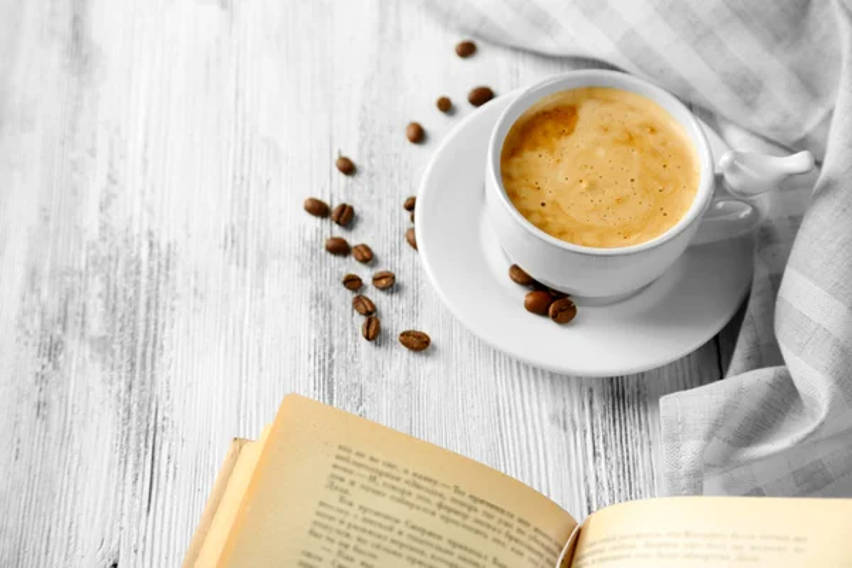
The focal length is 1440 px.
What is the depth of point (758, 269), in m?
0.589
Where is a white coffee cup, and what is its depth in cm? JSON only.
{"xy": [645, 254], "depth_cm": 54.0}
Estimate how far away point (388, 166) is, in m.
0.646
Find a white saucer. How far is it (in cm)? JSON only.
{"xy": [592, 327], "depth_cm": 57.5}
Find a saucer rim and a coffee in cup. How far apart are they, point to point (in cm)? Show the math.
Saucer rim: at (517, 352), depth ≈ 56.6 cm
Coffee in cup: at (599, 168), depth ≈ 56.5 cm
Difference across the image ≈ 7.9 cm
Depth difference = 56.6 - 56.5 = 0.1 cm
Distance = sqrt(difference across the image^2 + depth difference^2) = sqrt(7.9^2 + 0.1^2) = 7.9 cm
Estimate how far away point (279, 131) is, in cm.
65.6
